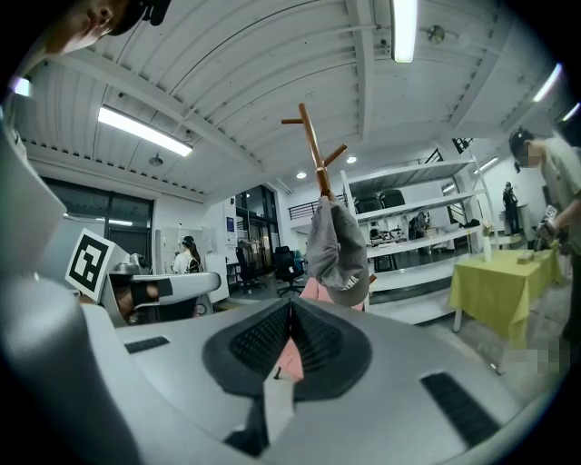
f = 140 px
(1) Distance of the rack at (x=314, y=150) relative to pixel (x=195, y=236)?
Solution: Roughly 109.4in in a straight line.
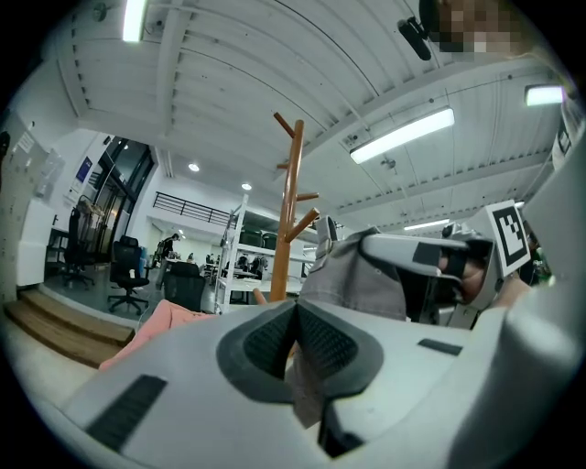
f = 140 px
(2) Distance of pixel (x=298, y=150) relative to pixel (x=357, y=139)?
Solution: Roughly 63.7in in a straight line.
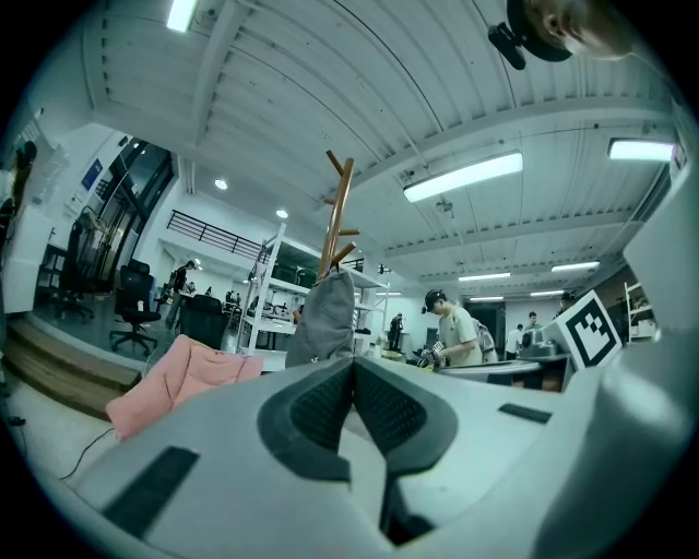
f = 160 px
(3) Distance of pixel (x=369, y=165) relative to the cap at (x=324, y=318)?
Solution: Roughly 73.8in in a straight line.
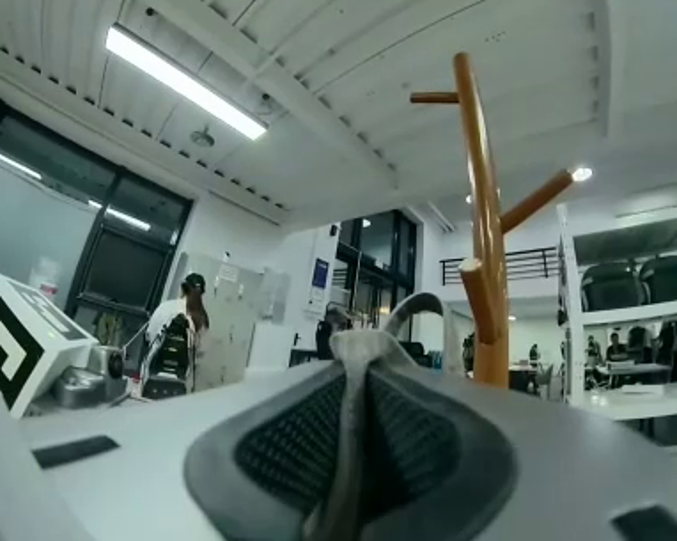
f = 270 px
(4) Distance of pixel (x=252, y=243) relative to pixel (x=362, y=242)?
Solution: Roughly 81.8in in a straight line.
